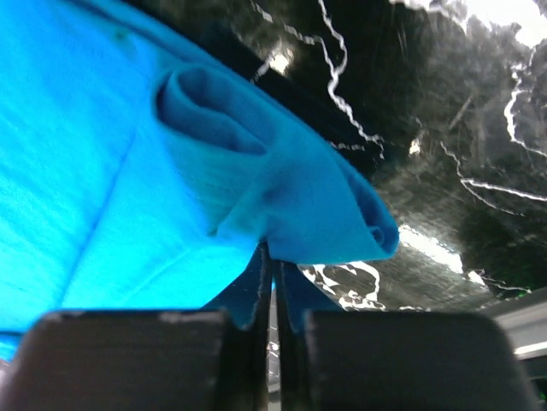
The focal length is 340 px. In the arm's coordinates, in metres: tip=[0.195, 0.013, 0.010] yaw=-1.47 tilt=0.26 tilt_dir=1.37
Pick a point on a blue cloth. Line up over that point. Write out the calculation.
Blue cloth: at (150, 166)
Spot straight below the gripper: (274, 248)
Offset right in the picture: about -0.046 m
Offset up in the picture: about 0.042 m
Picture right, in the arm's axes = (cos(yaw), sin(yaw)) = (cos(-1.47), sin(-1.47)) = (0.101, -0.995)
Picture up, in the arm's axes = (-sin(yaw), cos(yaw)) = (0.995, 0.101)
Move = offset right * picture right + offset up * picture up = -0.046 * (0.101, -0.995) + 0.042 * (0.995, 0.101) = (0.037, 0.050) m
New position = tip + move = (0.195, 0.013) + (0.037, 0.050) = (0.232, 0.063) m
Distance to move = sqrt(0.037^2 + 0.050^2) = 0.062 m
Lined up already (within 0.02 m)? 0.062 >= 0.02, so no
